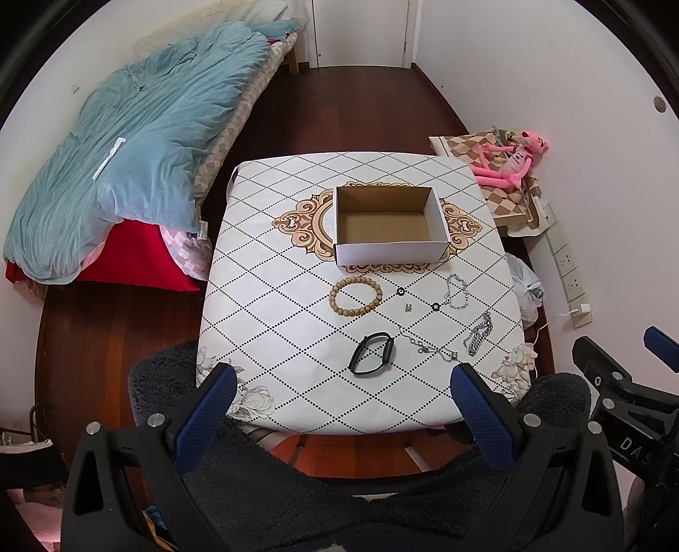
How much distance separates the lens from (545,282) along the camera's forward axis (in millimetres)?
751

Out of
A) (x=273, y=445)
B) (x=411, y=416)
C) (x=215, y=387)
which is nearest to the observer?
(x=215, y=387)

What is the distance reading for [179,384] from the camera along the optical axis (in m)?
0.321

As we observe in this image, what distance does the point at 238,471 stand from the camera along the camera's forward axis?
26.4cm

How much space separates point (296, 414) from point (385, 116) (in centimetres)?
163.6

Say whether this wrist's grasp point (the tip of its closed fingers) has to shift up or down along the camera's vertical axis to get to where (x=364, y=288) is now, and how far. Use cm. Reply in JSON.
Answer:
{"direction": "up", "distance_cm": 3.5}

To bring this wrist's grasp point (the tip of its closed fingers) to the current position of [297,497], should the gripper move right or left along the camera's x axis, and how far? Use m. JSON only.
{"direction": "left", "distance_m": 0.057}

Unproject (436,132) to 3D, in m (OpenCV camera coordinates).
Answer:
(0.566, -0.933, 1.283)

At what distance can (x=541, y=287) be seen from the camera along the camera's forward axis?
2.272 ft

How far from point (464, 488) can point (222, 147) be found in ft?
3.073

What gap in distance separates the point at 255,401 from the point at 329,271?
243mm

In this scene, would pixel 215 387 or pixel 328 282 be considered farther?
pixel 328 282

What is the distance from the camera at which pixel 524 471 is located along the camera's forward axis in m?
0.043

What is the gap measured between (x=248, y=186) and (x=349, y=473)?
2.751 ft

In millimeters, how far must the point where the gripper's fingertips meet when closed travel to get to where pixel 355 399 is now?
260

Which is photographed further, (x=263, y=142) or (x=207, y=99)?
(x=263, y=142)

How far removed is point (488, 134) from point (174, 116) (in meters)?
1.147

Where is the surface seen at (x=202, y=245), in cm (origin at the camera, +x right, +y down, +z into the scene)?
(-34.2, -10.7, 57.1)

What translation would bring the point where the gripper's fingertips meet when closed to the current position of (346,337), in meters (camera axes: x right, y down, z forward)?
(0.007, 0.039, 0.263)

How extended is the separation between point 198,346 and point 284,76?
236.6cm

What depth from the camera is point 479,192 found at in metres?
0.508

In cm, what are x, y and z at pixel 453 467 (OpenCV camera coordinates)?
(16.1, 25.8, 28.6)

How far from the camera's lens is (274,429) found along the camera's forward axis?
344 millimetres

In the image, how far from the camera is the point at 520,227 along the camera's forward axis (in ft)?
2.491

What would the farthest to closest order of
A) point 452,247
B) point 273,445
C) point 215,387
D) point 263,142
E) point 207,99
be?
point 263,142 > point 207,99 > point 452,247 > point 273,445 > point 215,387

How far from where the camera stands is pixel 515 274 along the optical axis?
2.431 ft

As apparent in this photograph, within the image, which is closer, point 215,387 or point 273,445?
point 215,387
